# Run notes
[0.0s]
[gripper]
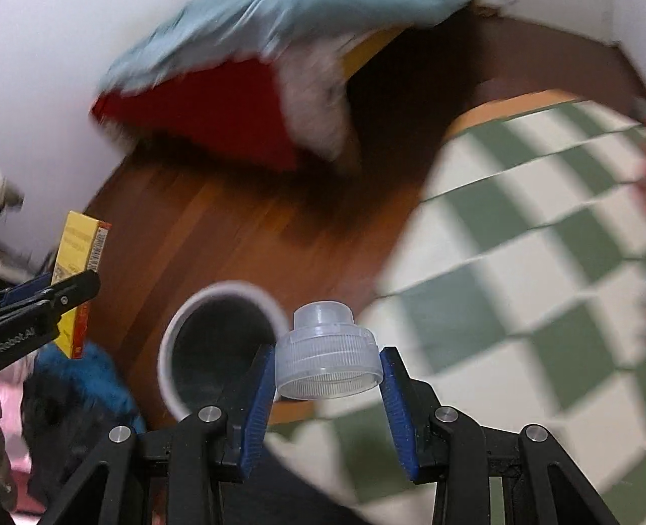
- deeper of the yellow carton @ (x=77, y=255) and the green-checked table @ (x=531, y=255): The green-checked table.
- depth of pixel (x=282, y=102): 68.5 centimeters.
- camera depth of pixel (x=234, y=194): 106.0 centimeters.
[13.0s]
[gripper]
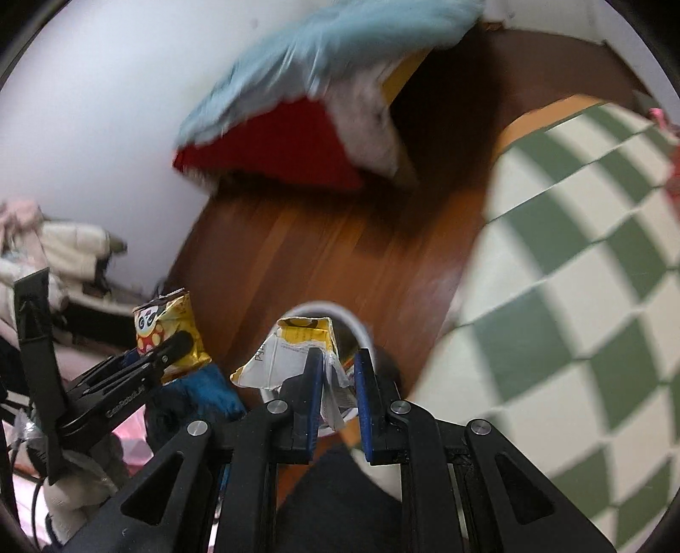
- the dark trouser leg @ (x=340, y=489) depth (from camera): 18.8 centimeters.
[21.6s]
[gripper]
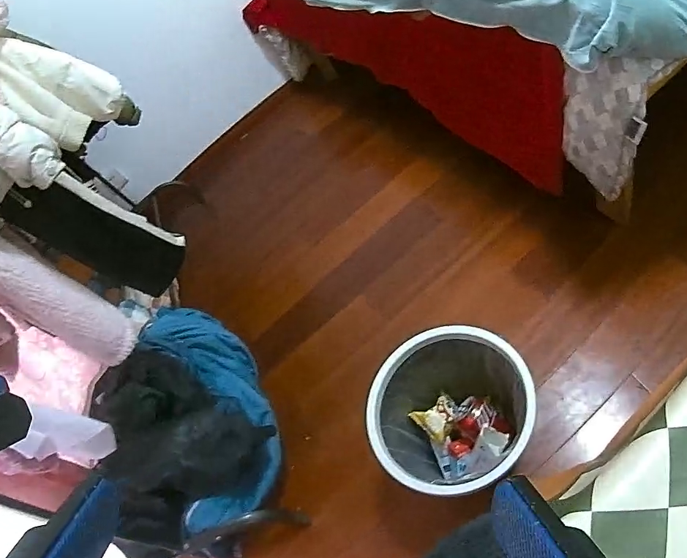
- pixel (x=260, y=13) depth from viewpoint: 155.7 centimeters.
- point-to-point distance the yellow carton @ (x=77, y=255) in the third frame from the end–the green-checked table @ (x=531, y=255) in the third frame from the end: 35.0 centimeters.
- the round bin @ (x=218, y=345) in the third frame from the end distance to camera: 58.6 centimeters.
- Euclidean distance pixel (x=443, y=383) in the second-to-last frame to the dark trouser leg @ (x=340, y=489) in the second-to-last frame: 13.4 centimeters.
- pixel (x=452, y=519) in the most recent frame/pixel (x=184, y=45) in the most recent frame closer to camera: Pixel (x=452, y=519) in the most recent frame.
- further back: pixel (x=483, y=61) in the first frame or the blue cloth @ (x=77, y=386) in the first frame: Pixel (x=483, y=61) in the first frame.
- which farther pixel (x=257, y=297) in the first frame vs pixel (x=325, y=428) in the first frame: Pixel (x=257, y=297) in the first frame.
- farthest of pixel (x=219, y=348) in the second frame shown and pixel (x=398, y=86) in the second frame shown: Pixel (x=219, y=348) in the second frame shown.
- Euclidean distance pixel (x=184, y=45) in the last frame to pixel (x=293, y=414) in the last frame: 147.2 centimeters.
